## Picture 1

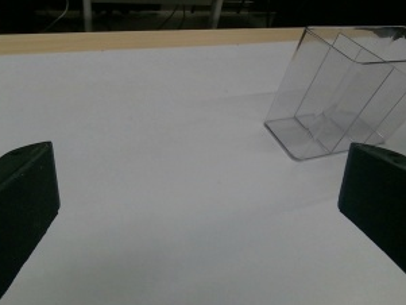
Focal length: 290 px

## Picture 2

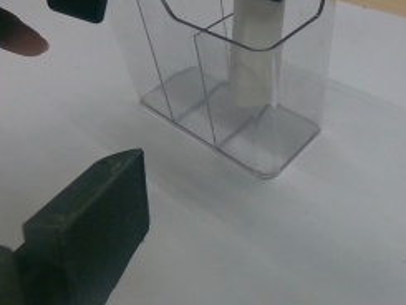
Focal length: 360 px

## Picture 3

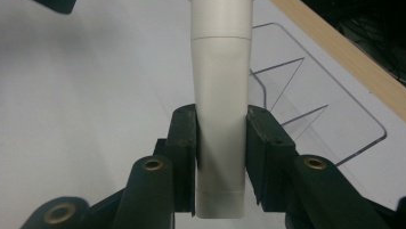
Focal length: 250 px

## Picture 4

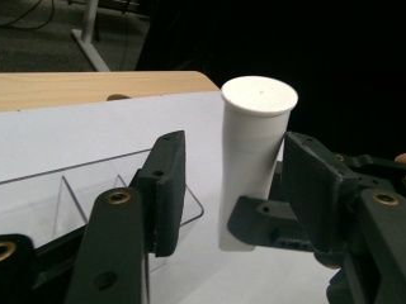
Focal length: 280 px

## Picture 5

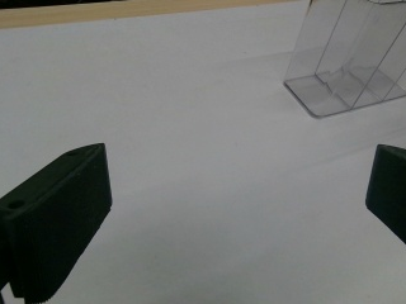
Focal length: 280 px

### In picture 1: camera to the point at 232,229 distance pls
8.5 inches

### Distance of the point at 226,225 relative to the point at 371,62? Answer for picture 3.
14.9 inches

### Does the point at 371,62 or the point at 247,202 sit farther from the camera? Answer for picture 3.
the point at 371,62

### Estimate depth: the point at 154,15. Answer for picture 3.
14.6 inches

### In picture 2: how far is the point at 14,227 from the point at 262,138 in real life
5.8 inches

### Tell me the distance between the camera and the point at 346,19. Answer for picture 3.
66.2 inches

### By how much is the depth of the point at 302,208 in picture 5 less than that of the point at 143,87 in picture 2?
2.5 inches

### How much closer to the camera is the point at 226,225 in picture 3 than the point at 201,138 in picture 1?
2.6 inches

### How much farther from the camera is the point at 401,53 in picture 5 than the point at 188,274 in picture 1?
1.2 inches

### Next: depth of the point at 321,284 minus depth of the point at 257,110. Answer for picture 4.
9.2 inches

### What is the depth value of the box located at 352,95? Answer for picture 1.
9.4 inches

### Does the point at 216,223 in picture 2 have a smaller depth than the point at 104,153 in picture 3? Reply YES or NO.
YES

